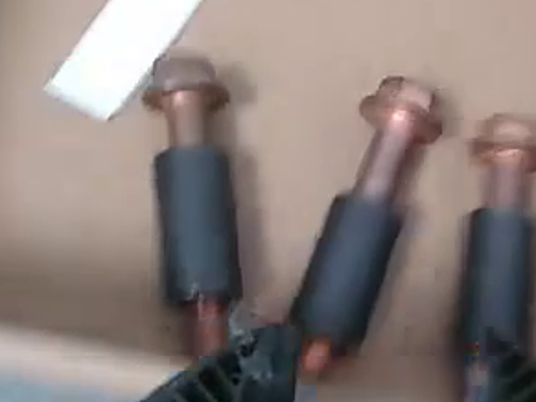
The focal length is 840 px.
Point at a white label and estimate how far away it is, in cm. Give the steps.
Location: (135, 24)
Endpoints: (103, 5), (165, 51)
Size in the image = √((165 - 103)² + (51 - 5)²) = 77 px
Real size ≈ 2.0 cm
Depth = focal length · real size / size in the image = 840 · 2.0 / 77 = 21.8 cm
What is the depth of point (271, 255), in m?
0.205
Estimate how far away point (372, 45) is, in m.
0.219
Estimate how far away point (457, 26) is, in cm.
22.3
